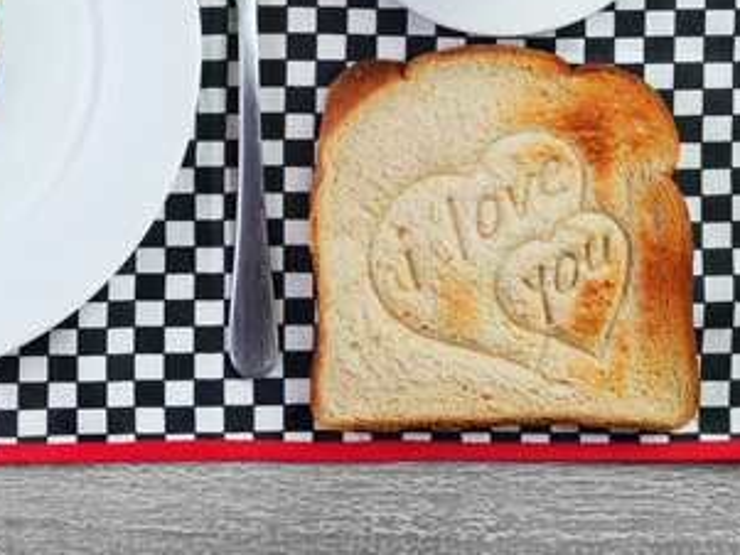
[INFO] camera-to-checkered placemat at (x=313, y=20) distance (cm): 73.2
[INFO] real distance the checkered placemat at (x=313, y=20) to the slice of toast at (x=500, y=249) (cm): 10.1
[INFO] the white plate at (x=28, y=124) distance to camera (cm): 71.0
